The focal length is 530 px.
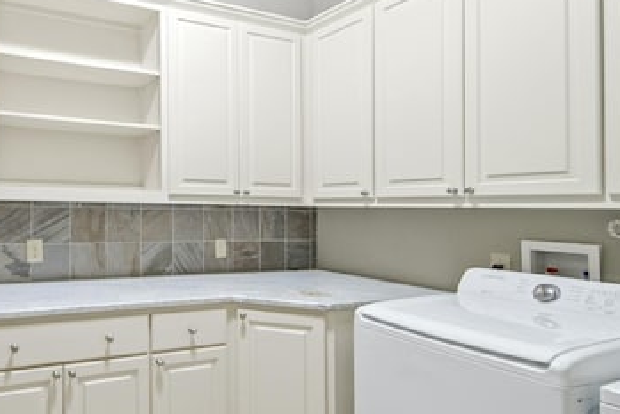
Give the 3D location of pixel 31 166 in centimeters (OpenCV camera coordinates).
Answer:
(-132, -19, 242)

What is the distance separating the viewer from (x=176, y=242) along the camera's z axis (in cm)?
280

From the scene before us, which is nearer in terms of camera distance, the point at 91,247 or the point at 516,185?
the point at 516,185

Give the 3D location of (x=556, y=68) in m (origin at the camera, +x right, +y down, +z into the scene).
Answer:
(0.76, -0.43, 1.79)

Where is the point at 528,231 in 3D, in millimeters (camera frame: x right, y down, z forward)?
(835, 102, 2156)

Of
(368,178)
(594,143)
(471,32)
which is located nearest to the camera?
(594,143)

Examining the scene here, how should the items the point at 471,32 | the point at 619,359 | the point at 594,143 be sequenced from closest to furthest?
the point at 619,359
the point at 594,143
the point at 471,32

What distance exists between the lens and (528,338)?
1.41 metres

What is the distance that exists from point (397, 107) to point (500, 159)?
56cm

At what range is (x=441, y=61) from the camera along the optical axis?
2.17m

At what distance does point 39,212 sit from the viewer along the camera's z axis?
2.43m

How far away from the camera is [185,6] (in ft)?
8.30

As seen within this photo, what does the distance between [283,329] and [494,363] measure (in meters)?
0.99

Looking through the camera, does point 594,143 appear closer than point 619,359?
No

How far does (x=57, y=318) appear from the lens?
6.11 feet

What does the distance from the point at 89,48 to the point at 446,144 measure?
1736mm

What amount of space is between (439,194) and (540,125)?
0.46m

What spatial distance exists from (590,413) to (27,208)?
7.60ft

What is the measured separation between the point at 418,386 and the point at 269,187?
1.43 metres

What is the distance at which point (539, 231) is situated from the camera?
2122 mm

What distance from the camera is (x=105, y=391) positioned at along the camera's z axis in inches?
76.7

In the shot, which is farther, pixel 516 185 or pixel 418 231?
pixel 418 231

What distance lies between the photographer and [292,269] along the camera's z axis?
10.5 feet
